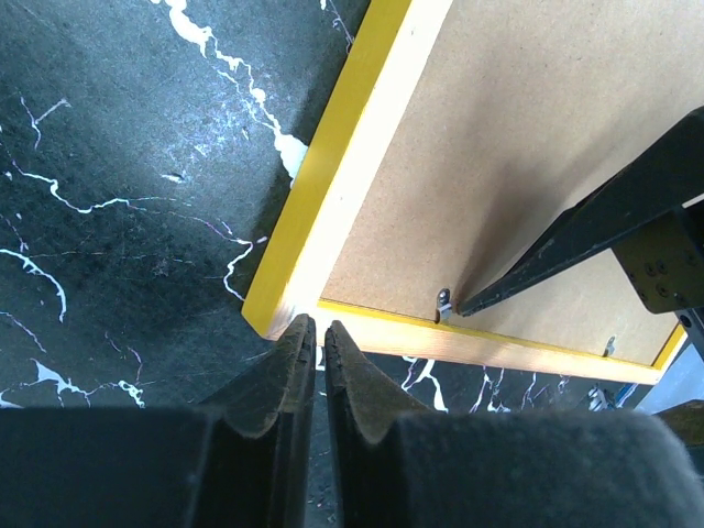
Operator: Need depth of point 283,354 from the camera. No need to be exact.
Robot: approx. 11 centimeters
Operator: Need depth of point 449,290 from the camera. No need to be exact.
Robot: approx. 22 centimeters
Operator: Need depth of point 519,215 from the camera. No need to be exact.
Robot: approx. 23 centimeters
